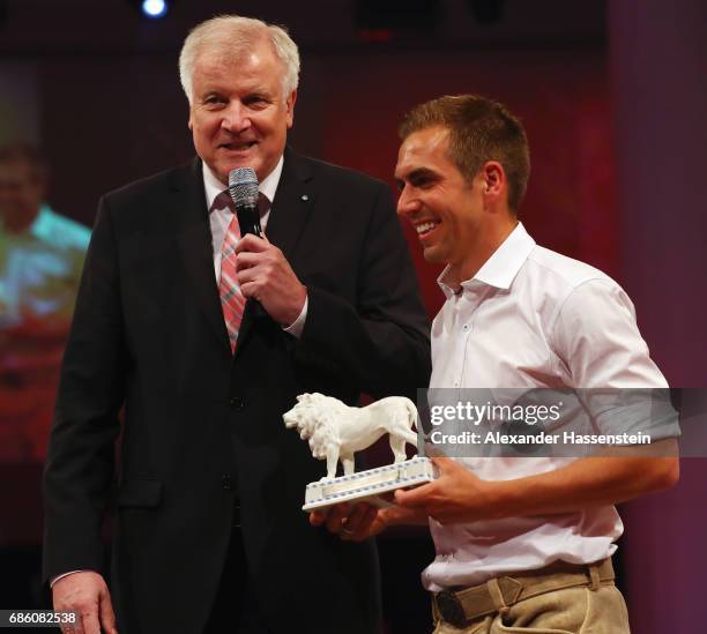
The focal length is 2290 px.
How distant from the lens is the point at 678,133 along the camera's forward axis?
311 inches

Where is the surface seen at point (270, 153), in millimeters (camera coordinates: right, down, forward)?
(-160, -317, 4434)

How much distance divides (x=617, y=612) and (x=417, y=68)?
6.42 meters

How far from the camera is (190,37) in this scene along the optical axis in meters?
4.50

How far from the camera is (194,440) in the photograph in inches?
165

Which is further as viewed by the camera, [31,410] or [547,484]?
[31,410]

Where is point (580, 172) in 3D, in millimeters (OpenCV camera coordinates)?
(944, -601, 9547)

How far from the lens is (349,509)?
3.68 metres

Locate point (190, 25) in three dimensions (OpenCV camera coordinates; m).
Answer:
(-0.69, -1.22, 9.63)

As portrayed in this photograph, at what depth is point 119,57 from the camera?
9687 millimetres

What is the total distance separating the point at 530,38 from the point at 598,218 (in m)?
0.82

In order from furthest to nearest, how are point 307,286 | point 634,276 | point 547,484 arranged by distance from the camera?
point 634,276, point 307,286, point 547,484

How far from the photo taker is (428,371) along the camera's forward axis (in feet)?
14.0

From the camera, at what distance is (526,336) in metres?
3.54

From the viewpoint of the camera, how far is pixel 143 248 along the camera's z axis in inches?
175

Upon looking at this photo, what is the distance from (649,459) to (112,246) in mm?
1546

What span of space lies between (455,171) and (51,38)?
614 centimetres

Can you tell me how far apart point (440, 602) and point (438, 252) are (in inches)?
24.3

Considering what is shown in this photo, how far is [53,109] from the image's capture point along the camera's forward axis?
31.7 feet

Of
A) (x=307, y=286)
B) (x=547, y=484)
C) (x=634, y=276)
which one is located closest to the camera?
(x=547, y=484)

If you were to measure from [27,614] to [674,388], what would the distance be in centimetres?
298

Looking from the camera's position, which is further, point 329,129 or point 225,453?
point 329,129

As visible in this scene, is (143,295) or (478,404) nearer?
(478,404)
